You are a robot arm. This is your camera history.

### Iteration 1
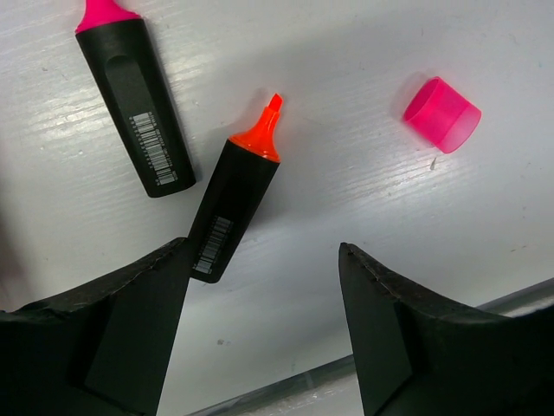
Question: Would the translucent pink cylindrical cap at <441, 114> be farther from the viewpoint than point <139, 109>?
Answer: yes

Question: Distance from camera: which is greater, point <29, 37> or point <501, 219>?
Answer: point <501, 219>

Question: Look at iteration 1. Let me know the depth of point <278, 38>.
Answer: 16 centimeters


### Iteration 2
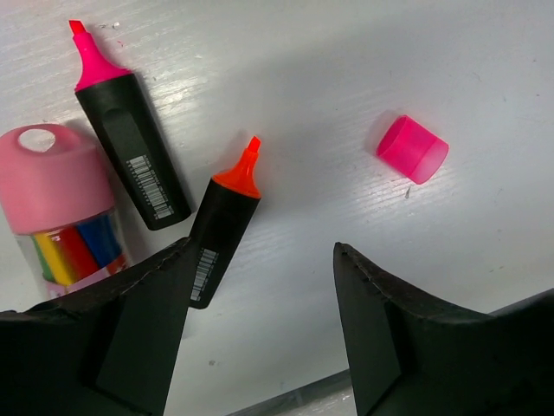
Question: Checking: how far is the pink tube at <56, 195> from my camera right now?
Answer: 15 centimeters

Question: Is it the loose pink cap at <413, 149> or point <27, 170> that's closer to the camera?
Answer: point <27, 170>


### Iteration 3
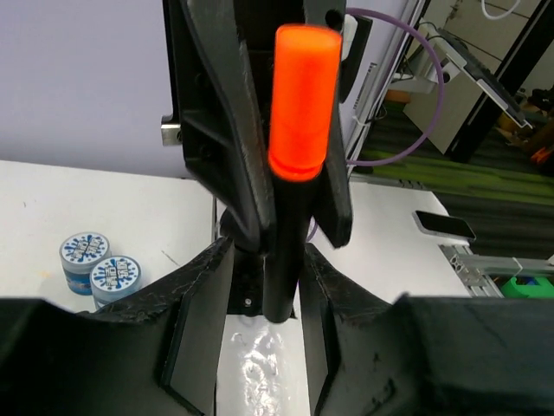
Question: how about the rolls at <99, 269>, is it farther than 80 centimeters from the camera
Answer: no

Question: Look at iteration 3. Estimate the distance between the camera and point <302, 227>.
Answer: 11 centimeters


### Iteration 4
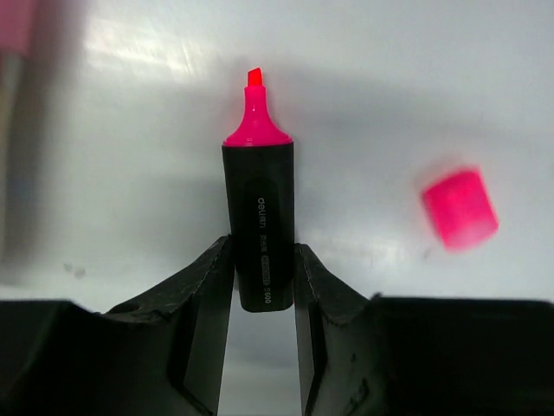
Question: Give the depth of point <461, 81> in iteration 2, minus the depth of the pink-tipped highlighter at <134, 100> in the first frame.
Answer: 4 centimeters


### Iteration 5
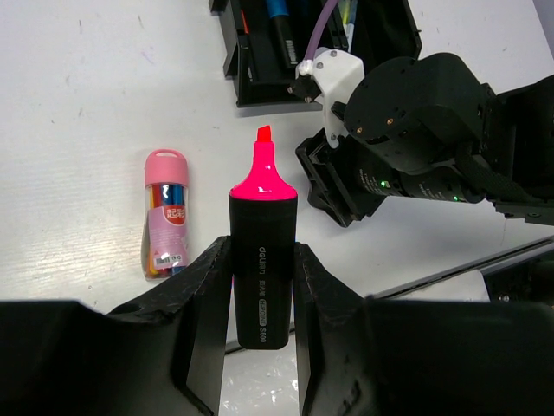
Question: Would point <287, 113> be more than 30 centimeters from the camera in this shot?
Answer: yes

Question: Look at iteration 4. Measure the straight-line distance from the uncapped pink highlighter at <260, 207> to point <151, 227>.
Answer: 5 centimeters

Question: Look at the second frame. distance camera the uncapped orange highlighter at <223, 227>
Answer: 18 centimeters

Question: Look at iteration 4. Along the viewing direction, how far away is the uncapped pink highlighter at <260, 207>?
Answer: 13 centimeters

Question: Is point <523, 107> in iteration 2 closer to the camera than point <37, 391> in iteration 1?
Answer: no

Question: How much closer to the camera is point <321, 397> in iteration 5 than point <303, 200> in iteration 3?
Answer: 4 centimeters

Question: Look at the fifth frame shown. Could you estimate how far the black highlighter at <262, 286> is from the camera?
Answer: 14 centimeters

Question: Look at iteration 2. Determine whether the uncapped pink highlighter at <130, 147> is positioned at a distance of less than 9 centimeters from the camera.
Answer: no

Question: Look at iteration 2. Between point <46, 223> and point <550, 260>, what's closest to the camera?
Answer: point <46, 223>

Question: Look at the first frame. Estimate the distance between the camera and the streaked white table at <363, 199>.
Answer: 19 centimeters

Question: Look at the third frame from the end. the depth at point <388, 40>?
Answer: 63 centimeters

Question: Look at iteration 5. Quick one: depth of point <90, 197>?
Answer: 34 centimeters

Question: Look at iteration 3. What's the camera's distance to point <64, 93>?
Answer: 65 centimeters

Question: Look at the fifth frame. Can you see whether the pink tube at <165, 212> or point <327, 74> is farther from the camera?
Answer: the pink tube at <165, 212>

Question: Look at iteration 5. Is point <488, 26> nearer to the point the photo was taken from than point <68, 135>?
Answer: no

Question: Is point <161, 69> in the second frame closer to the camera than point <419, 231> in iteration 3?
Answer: yes

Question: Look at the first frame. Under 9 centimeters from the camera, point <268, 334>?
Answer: no

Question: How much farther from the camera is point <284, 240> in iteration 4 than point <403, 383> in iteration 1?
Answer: 7 centimeters

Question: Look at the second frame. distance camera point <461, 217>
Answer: 21 centimeters

